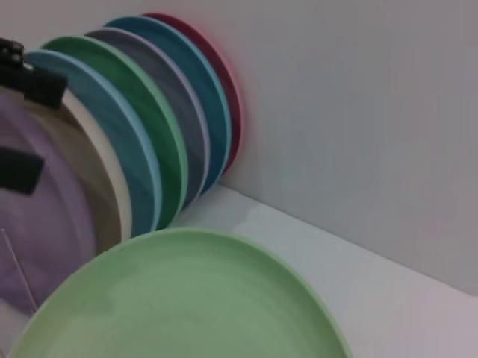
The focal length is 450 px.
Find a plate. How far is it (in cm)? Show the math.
Location: (112, 111)
Edge pixels: (60, 53), (159, 216)
Span in the image = √((159 - 60)² + (216 - 53)²) = 191 px
Real span ≈ 14.6 cm
Depth = focal length · real span / span in the image = 450 · 14.6 / 191 = 34.4 cm
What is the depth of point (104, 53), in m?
0.370
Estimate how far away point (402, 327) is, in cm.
38.5
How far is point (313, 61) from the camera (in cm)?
40.0
